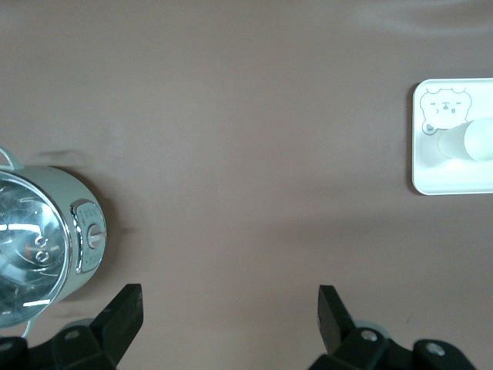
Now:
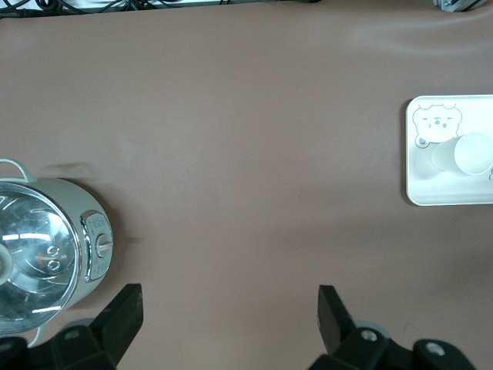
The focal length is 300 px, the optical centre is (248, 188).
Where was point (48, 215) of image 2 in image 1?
[38, 204]
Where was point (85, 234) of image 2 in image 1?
[76, 224]
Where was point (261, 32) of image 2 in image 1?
[261, 11]
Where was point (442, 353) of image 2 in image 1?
on the gripper
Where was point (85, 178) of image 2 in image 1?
[76, 166]
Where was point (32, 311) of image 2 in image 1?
[23, 305]
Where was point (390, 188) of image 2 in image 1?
[395, 177]
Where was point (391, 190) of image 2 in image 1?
[396, 179]
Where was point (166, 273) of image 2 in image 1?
[162, 264]
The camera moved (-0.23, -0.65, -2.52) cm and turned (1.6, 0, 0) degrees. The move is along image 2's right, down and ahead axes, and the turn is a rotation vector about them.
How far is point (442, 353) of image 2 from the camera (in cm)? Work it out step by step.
Match in image 1: it moves with the camera, so can't triangulate
Estimated depth: about 9.2 cm
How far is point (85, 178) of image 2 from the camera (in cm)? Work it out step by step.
Match in image 1: (76, 166)
Lens distortion: small
With the camera's turn undone = (76, 166) rotated by (-1.6, 0, 0) degrees = (76, 174)
Shift in x = 76 - 85 = -9 px, too small to triangulate
Estimated depth: about 59.6 cm
